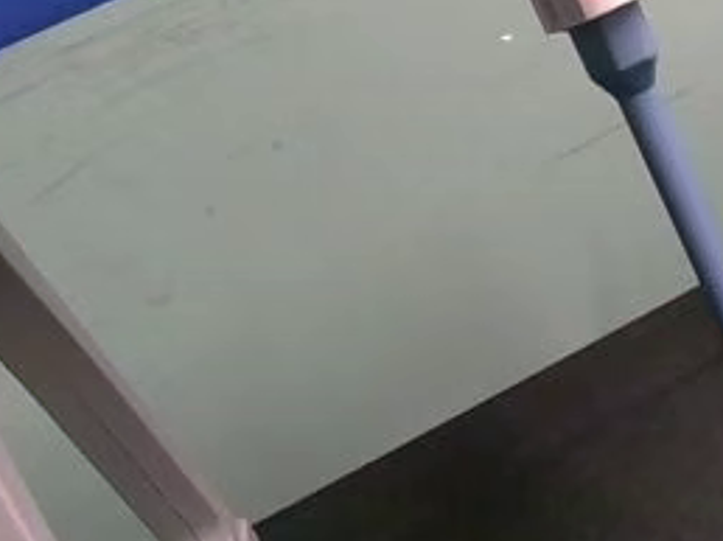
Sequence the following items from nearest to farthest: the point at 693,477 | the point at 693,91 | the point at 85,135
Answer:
the point at 693,477 → the point at 85,135 → the point at 693,91

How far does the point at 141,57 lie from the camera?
643mm

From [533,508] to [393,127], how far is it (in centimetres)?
36.7

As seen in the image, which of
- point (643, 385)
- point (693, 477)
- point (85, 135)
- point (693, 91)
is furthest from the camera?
point (693, 91)

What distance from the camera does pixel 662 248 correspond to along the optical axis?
0.760 meters

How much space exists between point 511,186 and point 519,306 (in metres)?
0.088

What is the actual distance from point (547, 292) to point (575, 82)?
0.483ft

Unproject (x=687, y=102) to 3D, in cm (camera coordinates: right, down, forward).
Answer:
(21.7, -11.2, 70.9)

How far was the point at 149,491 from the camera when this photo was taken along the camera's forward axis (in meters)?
0.392

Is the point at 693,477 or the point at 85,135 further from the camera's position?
the point at 85,135

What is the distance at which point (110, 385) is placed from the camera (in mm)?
364

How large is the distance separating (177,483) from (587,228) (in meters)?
0.421

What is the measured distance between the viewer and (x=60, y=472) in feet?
2.352

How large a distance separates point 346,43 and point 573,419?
13.36 inches

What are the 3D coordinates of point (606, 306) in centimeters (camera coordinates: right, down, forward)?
(17.4, 2.6, 77.0)

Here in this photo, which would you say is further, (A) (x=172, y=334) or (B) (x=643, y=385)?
(A) (x=172, y=334)

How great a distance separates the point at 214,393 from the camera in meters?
0.727

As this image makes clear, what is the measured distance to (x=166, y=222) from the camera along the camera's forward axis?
0.681 meters

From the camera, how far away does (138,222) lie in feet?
2.222

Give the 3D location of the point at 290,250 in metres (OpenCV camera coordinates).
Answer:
(-0.042, -0.013, 0.702)

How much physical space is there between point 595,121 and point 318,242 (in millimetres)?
197

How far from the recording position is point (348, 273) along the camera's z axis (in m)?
0.716

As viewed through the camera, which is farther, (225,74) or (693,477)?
(225,74)
